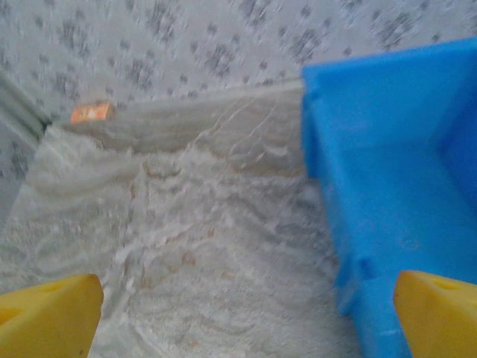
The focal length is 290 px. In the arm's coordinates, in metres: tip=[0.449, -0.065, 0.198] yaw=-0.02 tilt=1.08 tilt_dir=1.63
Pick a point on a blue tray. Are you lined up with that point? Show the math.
Blue tray: pixel (390, 122)
Going straight down, the gripper lands at: (277, 350)
Offset right in the image ≈ 0.128 m
Offset up in the image ≈ 0.193 m
Image right, in the arm's axes = (cos(yaw), sin(yaw)) = (cos(-0.02), sin(-0.02)) = (1.000, -0.020)
Image up, in the arm's axes = (-sin(yaw), cos(yaw)) = (0.020, 1.000)
Move = offset right × image right + offset up × image up = 0.128 × (1.000, -0.020) + 0.193 × (0.020, 1.000) = (0.132, 0.190) m
Target = tip + move = (0.449, -0.065) + (0.132, 0.190) = (0.581, 0.125) m
Distance to move = √(0.132² + 0.190²) = 0.231 m
Lined up (within 0.02 m)? 0.231 ≥ 0.02, so no
